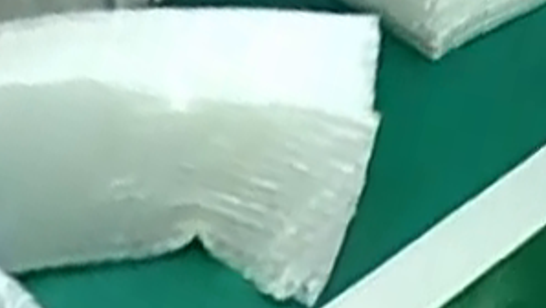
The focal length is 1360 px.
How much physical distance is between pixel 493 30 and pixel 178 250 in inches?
11.45

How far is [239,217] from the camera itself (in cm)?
72.3

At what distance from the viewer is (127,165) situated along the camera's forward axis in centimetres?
69.3

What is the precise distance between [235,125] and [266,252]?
8.4cm

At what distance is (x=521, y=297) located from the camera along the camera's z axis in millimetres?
815

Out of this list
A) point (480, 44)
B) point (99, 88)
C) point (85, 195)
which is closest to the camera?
point (99, 88)

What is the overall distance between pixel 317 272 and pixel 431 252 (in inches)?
2.82

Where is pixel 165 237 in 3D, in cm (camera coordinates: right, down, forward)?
(-5.8, 4.5, 73.6)

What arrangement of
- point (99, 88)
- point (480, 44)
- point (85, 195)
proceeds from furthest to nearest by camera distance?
1. point (480, 44)
2. point (85, 195)
3. point (99, 88)

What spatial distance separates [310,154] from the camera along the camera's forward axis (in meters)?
0.69

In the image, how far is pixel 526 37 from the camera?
93.0 cm

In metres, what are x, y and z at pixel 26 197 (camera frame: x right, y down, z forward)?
(-0.127, 0.022, 0.700)

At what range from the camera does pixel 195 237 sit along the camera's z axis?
736 mm

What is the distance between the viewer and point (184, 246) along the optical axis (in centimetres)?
73.9

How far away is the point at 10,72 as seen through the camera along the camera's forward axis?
25.45 inches

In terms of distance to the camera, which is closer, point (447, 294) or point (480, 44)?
point (447, 294)

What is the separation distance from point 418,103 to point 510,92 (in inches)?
3.60

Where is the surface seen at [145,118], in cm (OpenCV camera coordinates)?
(-6.2, -1.7, 66.3)

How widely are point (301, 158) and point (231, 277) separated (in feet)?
0.28

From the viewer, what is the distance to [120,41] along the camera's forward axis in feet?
2.27

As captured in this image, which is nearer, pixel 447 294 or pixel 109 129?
pixel 109 129

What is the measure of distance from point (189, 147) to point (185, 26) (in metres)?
0.06
